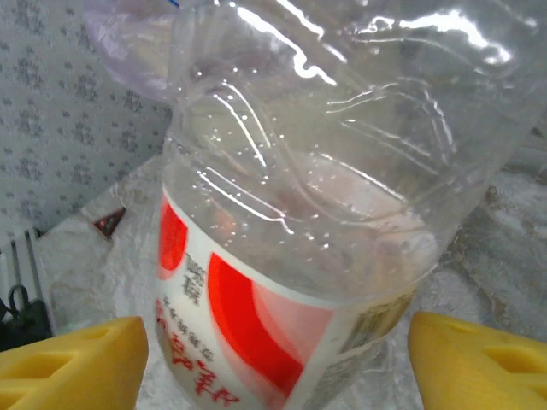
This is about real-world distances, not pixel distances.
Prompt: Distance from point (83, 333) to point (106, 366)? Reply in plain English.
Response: The estimated distance from point (83, 333) to point (106, 366) is 1.2 cm.

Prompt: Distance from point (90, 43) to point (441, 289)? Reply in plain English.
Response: The estimated distance from point (90, 43) to point (441, 289) is 67.0 cm.

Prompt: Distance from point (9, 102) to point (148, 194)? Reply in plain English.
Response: The estimated distance from point (9, 102) to point (148, 194) is 26.7 cm.

